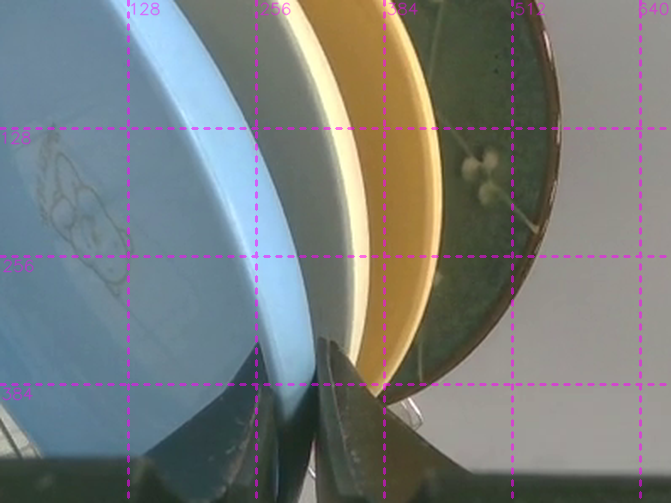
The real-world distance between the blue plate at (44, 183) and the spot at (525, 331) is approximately 289 mm.
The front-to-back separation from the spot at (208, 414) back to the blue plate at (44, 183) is 100 mm.
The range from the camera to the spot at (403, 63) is 175 mm.
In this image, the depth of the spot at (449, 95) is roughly 235 mm.
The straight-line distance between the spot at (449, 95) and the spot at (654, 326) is 195 mm.
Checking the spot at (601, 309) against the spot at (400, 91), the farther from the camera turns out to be the spot at (601, 309).
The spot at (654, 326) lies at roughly 349 mm from the camera.
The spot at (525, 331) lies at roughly 393 mm from the camera.
